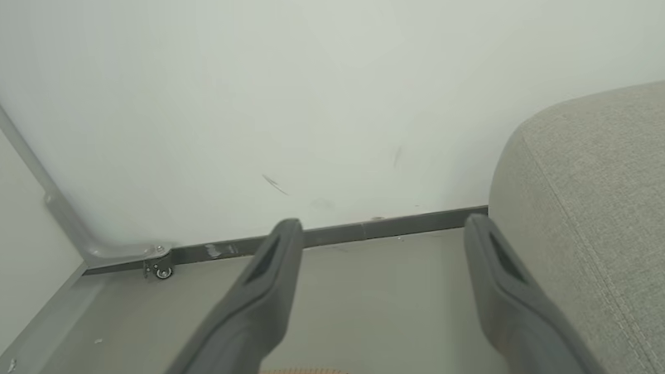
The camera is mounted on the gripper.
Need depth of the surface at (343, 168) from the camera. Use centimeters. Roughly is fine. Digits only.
81
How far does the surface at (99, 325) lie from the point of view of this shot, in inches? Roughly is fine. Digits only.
35
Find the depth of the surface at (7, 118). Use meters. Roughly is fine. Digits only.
0.85
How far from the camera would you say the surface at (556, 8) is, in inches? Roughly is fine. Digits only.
24
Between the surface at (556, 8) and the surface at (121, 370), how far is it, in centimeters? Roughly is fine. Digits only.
95
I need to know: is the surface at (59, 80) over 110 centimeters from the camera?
Nope.
